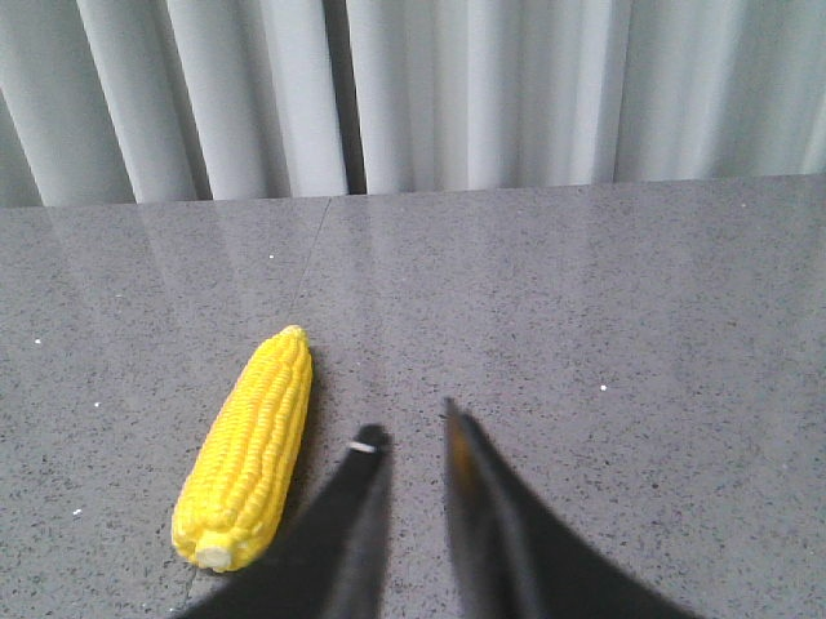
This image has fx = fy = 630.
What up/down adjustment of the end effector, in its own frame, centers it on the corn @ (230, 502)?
Move the gripper 12.4 centimetres down.
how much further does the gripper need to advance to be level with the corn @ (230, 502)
I'd say 14.6 centimetres.
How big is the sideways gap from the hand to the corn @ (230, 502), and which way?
8.7 centimetres left, more or less.
